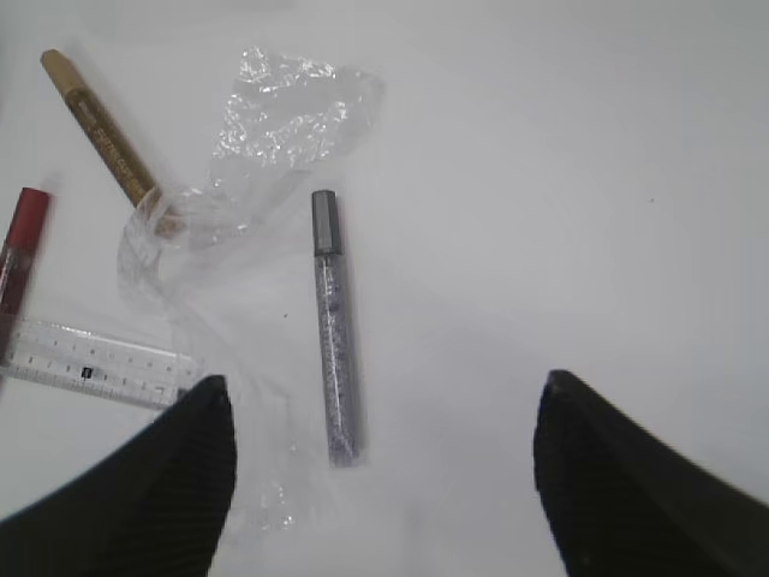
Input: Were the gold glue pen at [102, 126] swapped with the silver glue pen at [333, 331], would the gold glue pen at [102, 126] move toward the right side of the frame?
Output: Yes.
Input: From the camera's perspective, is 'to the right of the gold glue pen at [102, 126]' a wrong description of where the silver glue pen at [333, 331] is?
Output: No.
